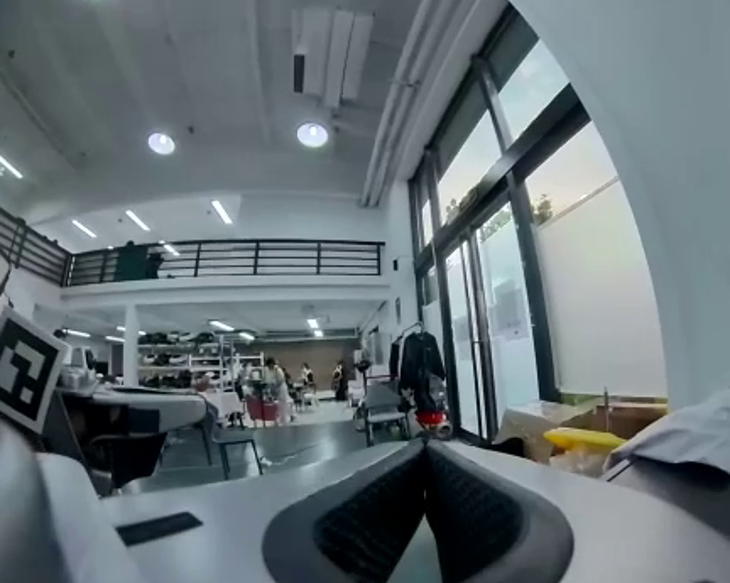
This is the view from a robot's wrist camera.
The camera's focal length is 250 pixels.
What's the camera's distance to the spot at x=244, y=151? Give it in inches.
Depth: 208.0 inches.
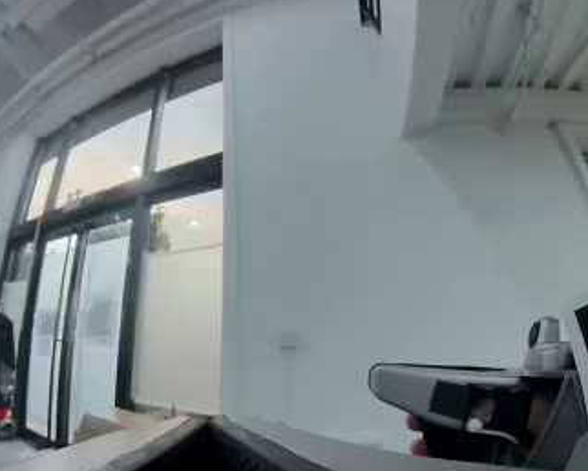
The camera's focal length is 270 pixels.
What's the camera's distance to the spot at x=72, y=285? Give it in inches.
Depth: 78.9 inches.
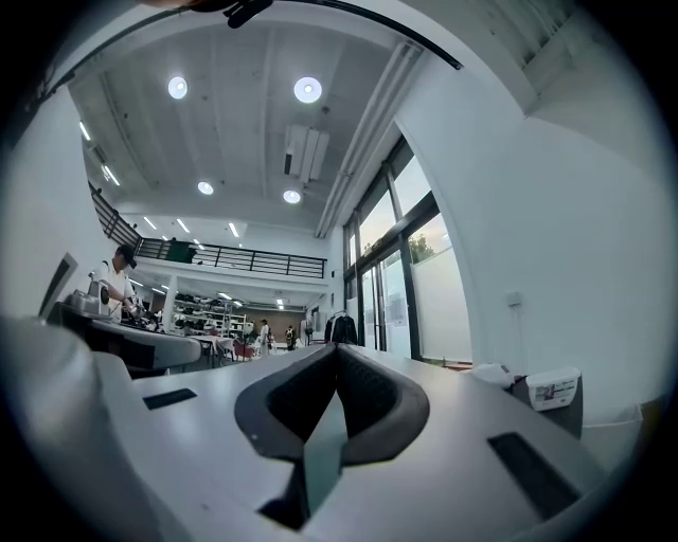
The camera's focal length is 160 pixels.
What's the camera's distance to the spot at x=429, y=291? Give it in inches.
Depth: 71.5 inches.
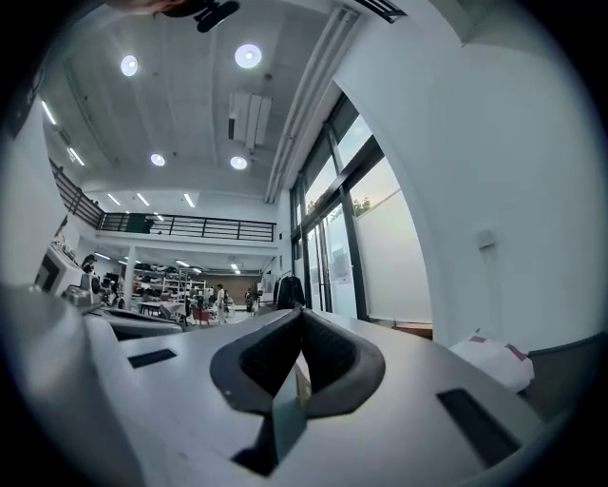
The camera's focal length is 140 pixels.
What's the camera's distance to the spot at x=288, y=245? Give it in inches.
Depth: 162.8 inches.
